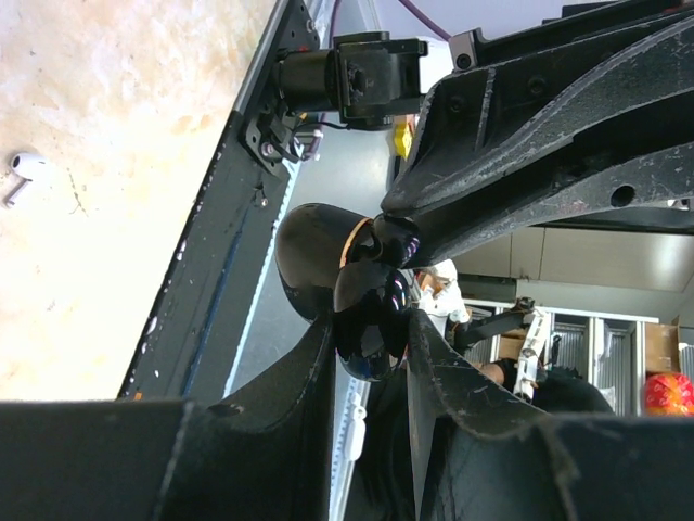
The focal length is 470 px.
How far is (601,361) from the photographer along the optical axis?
11.318ft

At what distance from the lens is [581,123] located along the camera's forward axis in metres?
0.140

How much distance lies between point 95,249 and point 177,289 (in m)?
0.083

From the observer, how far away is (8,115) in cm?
25.8

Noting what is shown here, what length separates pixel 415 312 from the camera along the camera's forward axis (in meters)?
0.145

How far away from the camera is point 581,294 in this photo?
160.45 inches

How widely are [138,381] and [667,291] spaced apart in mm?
4535

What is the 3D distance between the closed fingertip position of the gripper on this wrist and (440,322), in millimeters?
1014

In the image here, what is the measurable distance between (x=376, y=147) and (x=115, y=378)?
596mm

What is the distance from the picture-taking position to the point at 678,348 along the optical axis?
129.85 inches

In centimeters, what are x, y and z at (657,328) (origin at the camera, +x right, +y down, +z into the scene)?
(234.7, 51.3, 338.4)

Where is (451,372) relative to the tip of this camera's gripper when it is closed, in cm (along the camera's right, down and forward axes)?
(1.3, 0.4, -5.3)

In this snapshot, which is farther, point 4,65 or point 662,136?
point 4,65

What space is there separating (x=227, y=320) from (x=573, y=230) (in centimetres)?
420.2

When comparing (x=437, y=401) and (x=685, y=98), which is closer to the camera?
(x=437, y=401)

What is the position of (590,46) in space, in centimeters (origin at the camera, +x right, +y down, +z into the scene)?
(8.3, -7.3, 15.4)

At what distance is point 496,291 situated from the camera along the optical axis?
4.295m

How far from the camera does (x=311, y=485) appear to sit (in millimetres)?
81

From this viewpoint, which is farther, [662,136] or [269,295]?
[269,295]

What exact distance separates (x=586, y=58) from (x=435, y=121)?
0.181ft

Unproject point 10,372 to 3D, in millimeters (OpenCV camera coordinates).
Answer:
(-188, 63, 270)

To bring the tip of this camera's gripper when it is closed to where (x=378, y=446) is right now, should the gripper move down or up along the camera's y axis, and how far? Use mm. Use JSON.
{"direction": "down", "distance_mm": 363}

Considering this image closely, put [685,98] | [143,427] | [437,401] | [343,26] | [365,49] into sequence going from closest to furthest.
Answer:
[143,427], [437,401], [685,98], [365,49], [343,26]

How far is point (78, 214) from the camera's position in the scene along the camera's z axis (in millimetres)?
302

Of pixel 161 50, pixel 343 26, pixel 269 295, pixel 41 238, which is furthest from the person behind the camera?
pixel 343 26

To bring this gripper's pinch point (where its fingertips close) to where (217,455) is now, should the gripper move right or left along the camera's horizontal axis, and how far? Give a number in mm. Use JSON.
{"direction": "left", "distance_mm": 20}

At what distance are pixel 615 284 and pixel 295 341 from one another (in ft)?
13.695
